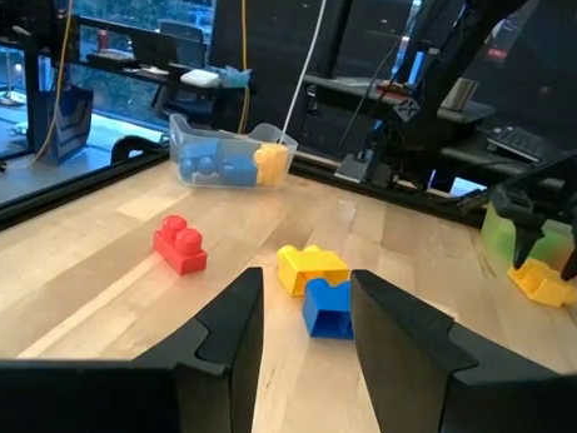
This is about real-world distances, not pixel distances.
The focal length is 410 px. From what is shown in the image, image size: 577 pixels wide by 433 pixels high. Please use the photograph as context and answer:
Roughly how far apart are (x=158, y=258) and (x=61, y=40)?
7.313 ft

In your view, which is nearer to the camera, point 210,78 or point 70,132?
point 210,78

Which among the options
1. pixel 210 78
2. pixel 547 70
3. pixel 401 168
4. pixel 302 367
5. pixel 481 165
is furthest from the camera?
pixel 547 70

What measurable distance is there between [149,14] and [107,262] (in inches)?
132.39

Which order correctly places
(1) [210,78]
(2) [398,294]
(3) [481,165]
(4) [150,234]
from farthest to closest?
(1) [210,78] > (3) [481,165] > (4) [150,234] > (2) [398,294]

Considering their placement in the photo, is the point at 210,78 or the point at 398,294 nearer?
the point at 398,294

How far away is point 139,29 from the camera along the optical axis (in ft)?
7.510

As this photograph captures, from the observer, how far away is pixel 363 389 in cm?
32.6

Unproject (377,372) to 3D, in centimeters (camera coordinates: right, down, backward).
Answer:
(1.9, 3.3, -8.7)

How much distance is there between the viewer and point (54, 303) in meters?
0.328

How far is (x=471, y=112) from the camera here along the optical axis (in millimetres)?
1123

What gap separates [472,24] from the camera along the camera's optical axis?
1.954 feet

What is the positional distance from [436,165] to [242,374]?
3.428 feet

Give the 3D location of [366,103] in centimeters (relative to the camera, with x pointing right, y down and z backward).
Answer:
(19.9, -29.4, -106.9)

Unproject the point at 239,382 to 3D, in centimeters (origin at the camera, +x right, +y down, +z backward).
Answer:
(-0.8, 2.8, -6.8)

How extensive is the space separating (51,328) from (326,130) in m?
1.070

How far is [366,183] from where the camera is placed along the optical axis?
0.767m

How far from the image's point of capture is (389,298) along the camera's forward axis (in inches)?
3.40

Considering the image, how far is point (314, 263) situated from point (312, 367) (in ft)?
0.382

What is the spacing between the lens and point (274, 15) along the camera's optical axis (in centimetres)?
297.1

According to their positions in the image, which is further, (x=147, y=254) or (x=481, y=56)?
(x=481, y=56)

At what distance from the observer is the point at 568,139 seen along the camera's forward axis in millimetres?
3024

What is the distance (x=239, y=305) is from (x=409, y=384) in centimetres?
3.4
